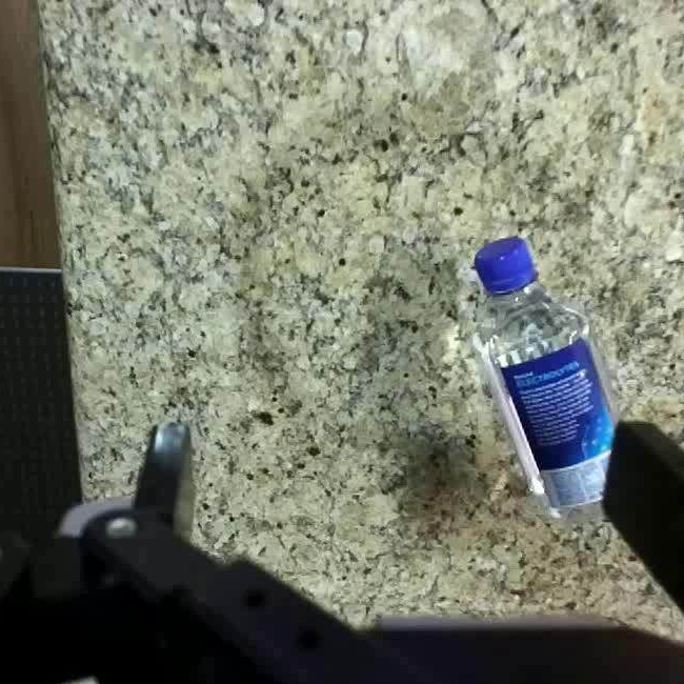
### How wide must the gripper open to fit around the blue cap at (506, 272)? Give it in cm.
2.9 centimetres

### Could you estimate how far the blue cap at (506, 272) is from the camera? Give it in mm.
425 millimetres

